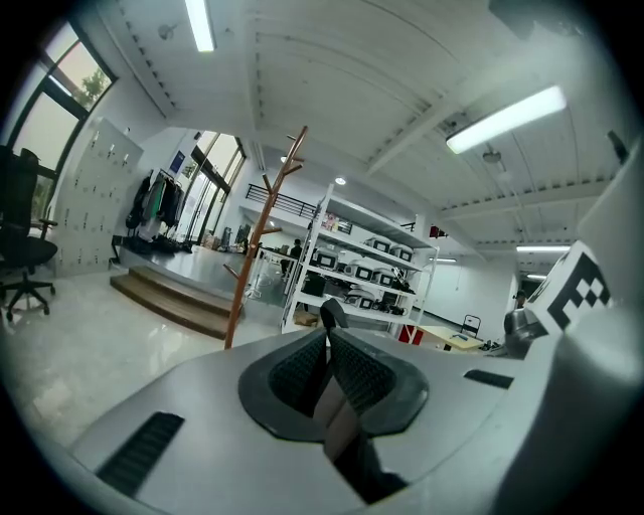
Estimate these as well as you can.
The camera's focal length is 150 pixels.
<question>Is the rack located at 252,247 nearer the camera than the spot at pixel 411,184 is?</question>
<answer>yes</answer>
